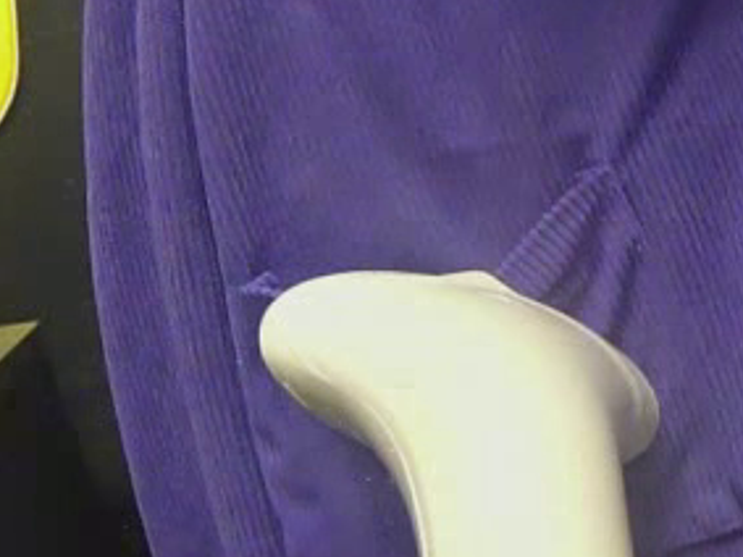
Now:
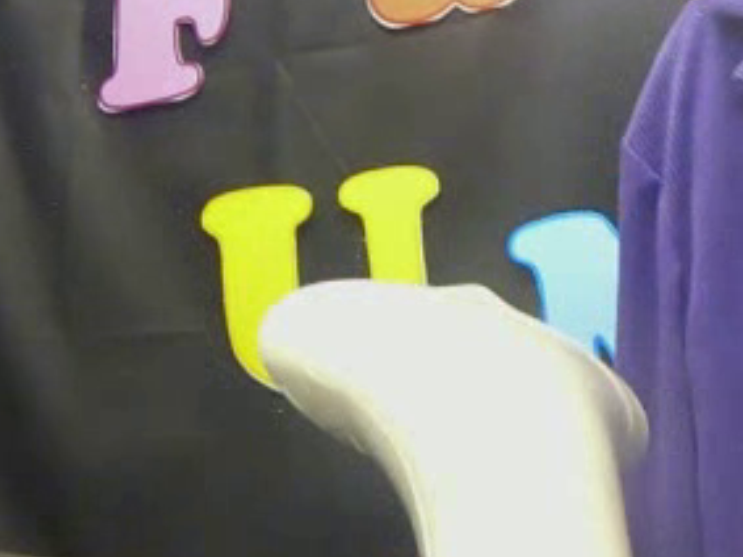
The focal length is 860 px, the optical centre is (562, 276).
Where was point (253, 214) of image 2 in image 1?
out of view
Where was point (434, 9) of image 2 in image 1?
out of view
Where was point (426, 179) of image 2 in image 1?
out of view
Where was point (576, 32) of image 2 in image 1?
out of view
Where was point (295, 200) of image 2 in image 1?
out of view
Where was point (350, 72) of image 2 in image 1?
out of view
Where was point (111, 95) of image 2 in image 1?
out of view
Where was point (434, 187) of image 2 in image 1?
out of view
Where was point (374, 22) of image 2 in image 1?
out of view
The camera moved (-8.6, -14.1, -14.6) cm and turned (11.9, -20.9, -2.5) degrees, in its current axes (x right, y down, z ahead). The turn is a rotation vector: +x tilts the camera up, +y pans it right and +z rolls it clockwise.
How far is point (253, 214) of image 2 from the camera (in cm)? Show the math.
Match in image 1: out of view, so can't triangulate
Depth ≈ 106.2 cm
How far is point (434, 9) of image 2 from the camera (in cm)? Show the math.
Match in image 1: out of view, so can't triangulate
Depth ≈ 108.3 cm
